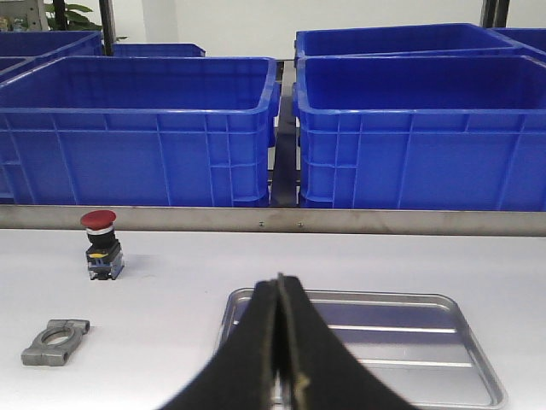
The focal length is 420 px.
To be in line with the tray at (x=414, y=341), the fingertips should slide 13 cm to the right.
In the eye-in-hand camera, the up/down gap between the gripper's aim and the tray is 19 cm down.
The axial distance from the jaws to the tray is 22 cm.
